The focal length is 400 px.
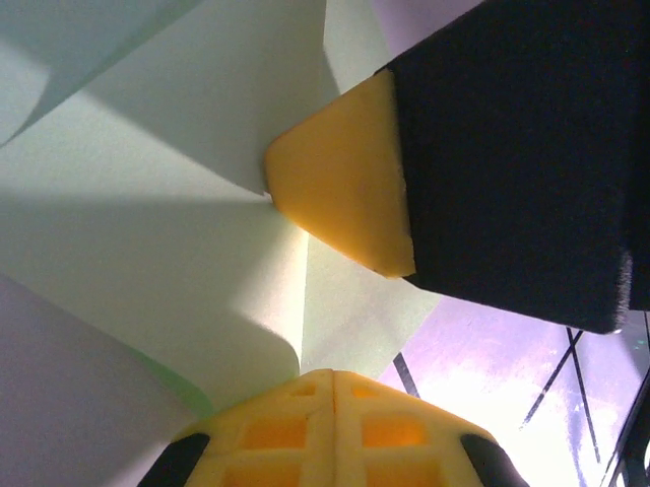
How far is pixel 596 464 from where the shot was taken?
226mm

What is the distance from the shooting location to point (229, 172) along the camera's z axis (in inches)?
3.42

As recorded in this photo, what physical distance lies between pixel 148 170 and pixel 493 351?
13.8cm

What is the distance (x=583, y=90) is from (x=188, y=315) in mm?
77

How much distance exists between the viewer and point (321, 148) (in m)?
0.073

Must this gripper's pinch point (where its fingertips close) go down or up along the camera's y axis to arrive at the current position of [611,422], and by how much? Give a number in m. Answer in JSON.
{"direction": "down", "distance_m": 0.072}

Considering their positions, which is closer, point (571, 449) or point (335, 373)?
point (335, 373)

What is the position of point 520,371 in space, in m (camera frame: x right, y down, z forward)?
(0.083, 0.053, 0.169)

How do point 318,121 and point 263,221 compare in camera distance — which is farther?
point 263,221

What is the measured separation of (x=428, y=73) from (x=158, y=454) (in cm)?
8.6

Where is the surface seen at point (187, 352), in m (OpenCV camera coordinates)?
(-0.028, 0.022, 0.083)

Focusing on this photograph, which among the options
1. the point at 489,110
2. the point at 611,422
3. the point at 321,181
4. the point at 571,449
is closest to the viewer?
the point at 489,110

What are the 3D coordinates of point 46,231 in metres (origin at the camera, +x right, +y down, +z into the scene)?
(-0.047, -0.002, 0.068)

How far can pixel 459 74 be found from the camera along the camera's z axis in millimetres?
55

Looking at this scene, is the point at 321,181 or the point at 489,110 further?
the point at 321,181

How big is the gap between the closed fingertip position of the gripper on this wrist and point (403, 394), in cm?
2.1

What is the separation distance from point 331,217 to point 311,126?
0.057 feet

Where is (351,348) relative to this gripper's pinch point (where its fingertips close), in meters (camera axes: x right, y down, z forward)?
(0.007, -0.006, 0.017)

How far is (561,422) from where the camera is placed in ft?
0.642

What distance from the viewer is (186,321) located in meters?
0.083

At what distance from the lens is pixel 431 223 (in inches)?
2.54

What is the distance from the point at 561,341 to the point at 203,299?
0.585ft

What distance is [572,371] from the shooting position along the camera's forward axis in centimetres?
20.1

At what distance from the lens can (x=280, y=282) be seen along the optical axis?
0.315 feet

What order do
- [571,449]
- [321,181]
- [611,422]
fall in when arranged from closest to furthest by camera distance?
[321,181] < [571,449] < [611,422]

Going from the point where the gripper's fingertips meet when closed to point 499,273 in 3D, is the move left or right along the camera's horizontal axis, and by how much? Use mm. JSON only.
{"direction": "right", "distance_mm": 27}

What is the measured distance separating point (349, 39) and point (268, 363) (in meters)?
0.085
